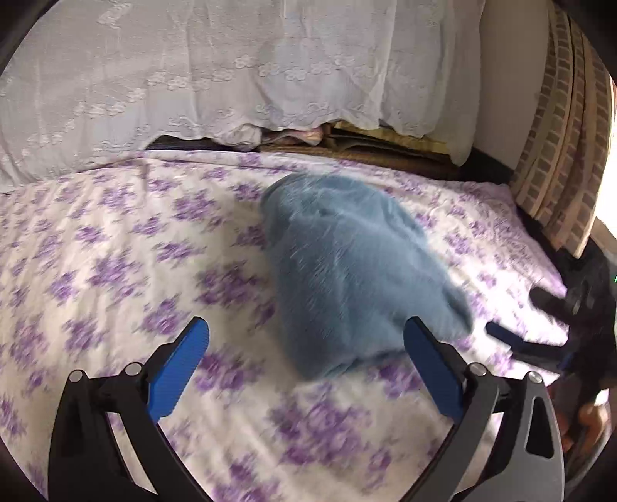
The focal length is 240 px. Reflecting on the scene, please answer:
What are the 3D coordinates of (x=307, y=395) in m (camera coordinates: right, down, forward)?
(0.001, 0.112, 0.167)

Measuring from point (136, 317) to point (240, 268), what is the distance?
0.432 feet

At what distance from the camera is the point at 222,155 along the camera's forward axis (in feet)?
1.356

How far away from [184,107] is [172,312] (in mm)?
509

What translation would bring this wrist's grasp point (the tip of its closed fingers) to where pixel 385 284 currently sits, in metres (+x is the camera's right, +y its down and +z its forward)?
(0.062, -0.013, 0.047)

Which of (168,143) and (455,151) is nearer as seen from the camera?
(168,143)

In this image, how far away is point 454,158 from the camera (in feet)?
2.193

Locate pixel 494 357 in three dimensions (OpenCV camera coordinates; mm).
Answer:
(236, 128, 207)

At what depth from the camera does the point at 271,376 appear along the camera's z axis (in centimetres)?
17.6

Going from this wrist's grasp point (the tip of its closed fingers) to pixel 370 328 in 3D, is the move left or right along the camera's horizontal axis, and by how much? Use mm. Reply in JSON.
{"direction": "right", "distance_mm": 46}

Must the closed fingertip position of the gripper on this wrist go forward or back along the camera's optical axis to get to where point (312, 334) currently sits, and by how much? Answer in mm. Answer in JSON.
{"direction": "forward", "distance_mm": 35}

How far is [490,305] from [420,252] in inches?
7.63

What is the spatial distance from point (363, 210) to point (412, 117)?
1.655ft

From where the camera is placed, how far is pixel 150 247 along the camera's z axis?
0.269 meters

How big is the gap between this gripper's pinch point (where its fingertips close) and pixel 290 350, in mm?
65

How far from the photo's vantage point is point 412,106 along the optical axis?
52.2cm

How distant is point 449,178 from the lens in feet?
2.252

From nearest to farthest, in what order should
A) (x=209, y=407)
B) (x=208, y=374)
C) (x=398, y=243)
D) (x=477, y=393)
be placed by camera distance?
(x=477, y=393)
(x=209, y=407)
(x=208, y=374)
(x=398, y=243)

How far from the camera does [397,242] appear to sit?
21.7 cm

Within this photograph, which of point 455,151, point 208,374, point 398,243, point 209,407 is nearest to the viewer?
point 209,407

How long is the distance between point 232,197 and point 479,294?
0.421 m

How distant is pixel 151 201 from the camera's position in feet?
1.078

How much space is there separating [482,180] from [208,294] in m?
0.950

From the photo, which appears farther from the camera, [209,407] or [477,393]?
[209,407]

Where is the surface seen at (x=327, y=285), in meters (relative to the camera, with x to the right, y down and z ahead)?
(0.016, 0.022, 0.178)

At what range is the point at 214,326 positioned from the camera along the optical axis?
206 mm

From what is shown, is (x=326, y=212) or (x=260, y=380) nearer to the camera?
(x=260, y=380)
